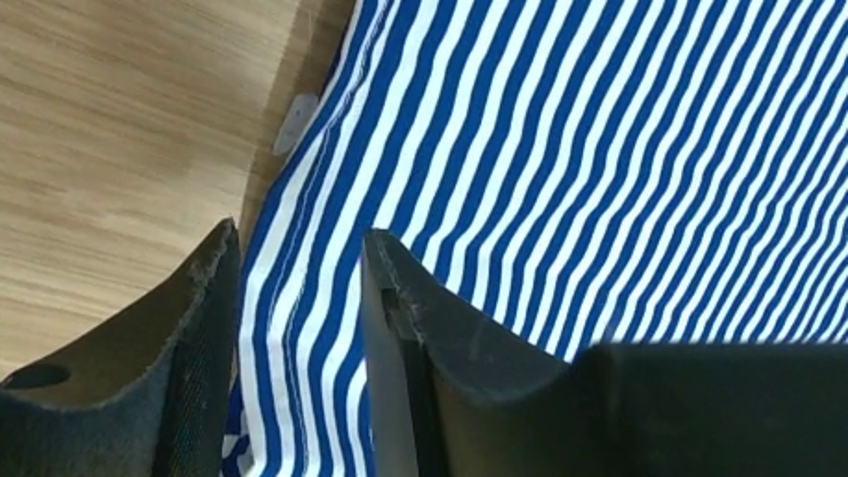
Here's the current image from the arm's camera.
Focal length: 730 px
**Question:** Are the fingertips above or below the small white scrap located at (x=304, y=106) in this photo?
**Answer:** Below

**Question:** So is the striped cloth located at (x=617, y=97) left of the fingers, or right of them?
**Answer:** Right

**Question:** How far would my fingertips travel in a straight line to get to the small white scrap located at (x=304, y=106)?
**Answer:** 1.4 inches

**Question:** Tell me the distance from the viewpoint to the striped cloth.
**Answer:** 8.0 inches

